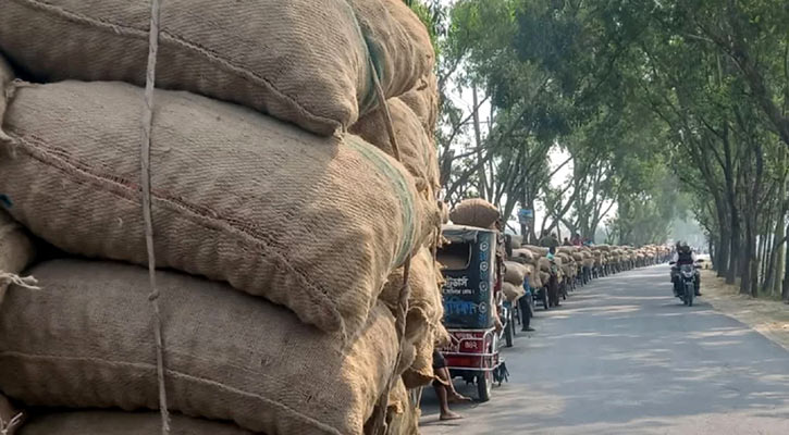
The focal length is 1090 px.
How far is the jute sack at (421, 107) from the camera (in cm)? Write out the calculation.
Edge pixels: (399, 96), (433, 137)
True size ≈ 24.0 cm
Size in the image = sqrt((433 - 399)^2 + (137 - 96)^2) = 53 px
Distance = focal length * true size / size in the image = 1090 * 24.0 / 53 = 493.6 cm
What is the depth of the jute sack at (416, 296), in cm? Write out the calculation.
Edge pixels: (421, 248), (420, 340)
True size ≈ 31.9 cm
Size in the image = sqrt((421 - 420)^2 + (340 - 248)^2) = 92 px
Distance = focal length * true size / size in the image = 1090 * 31.9 / 92 = 377.9 cm
